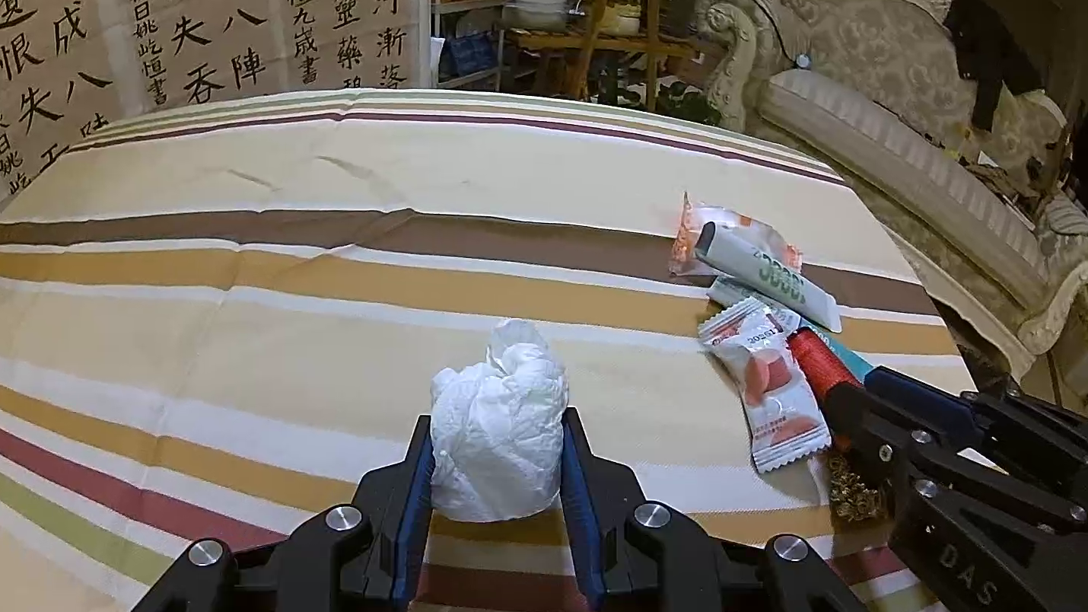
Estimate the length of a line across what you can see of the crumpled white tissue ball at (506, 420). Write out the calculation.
Actual size ≈ 3.0 cm
Edges: (431, 422), (561, 420)
Size in the image = √((561 - 431)² + (422 - 420)²) = 130 px
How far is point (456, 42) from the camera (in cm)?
120.2
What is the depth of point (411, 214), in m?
0.225
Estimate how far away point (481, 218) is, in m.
0.225
